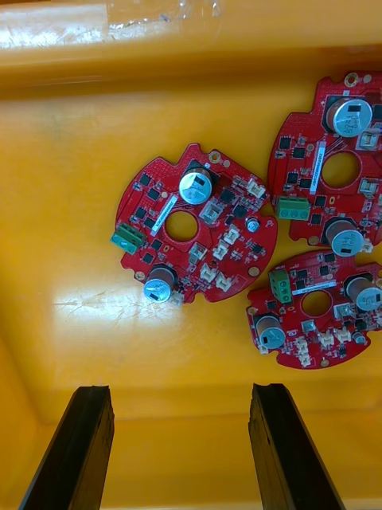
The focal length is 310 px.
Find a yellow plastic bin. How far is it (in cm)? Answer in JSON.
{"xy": [77, 105], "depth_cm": 15.6}
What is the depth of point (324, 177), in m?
0.170
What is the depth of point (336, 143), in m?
0.159
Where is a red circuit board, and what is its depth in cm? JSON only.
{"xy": [247, 257], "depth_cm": 18.3}
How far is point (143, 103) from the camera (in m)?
0.156
